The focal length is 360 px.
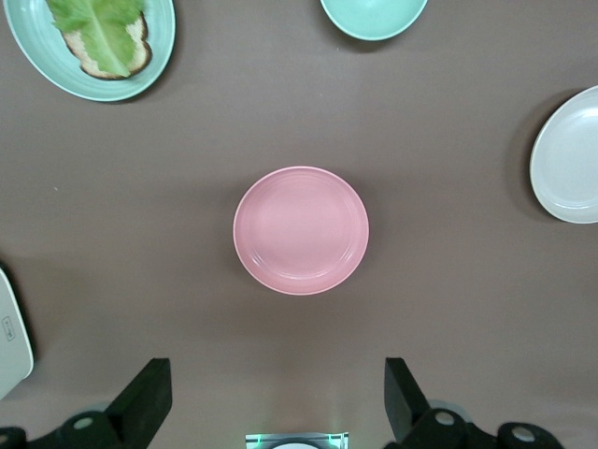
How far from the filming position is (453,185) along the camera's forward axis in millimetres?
537

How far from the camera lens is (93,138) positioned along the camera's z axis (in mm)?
502

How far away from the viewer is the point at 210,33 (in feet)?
1.532

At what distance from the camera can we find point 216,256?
0.562 meters

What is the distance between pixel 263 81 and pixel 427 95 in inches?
8.91

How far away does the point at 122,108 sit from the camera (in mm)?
491

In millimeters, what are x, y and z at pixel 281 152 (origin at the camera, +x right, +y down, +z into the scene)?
(-29, -109, 516)

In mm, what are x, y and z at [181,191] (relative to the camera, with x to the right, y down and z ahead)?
(-176, -55, 529)

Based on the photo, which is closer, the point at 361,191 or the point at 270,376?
the point at 361,191

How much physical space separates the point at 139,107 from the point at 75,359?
44.0 centimetres

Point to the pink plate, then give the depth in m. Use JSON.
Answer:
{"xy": [302, 230], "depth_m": 0.551}

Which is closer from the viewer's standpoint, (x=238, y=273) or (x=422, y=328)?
(x=238, y=273)

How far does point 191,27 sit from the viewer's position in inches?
18.32

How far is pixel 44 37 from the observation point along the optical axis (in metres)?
0.455

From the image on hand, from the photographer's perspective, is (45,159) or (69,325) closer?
(45,159)

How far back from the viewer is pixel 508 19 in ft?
1.542

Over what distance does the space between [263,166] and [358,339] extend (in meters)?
0.328

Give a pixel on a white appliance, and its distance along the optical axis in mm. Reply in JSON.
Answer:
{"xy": [10, 336], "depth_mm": 549}

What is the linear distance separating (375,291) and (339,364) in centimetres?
15.0
